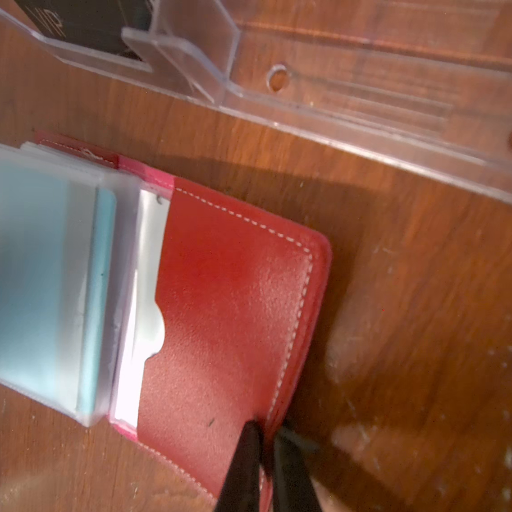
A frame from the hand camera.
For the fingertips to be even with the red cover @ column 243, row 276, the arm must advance 1.6 cm.
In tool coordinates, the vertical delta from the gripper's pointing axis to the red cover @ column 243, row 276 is 4.5 cm up.
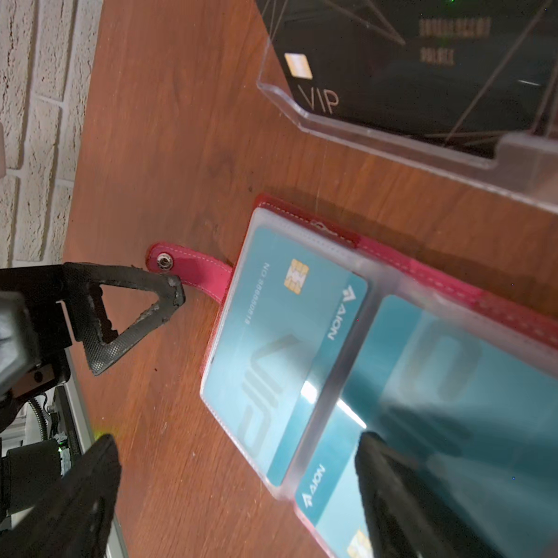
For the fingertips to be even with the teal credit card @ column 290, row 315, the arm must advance 3.8 cm.
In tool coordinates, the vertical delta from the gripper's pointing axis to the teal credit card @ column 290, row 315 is 2.0 cm up.
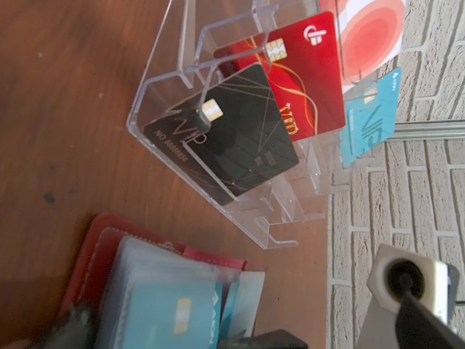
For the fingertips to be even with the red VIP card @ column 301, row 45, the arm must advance 8.0 cm.
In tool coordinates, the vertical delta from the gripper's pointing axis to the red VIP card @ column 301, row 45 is 6.0 cm up.
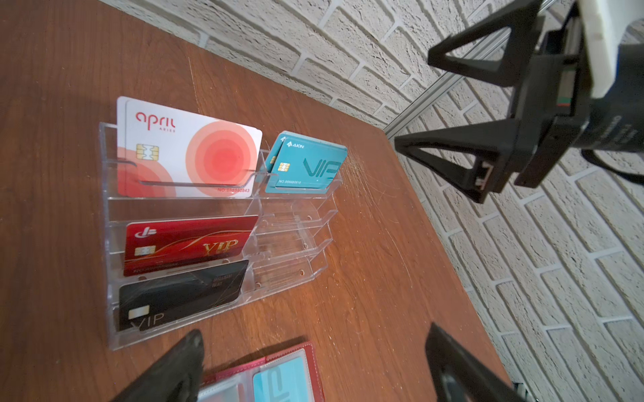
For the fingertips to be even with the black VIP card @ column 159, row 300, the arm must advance 5.3 cm.
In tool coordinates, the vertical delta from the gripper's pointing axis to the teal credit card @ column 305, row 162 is 2.6 cm up.
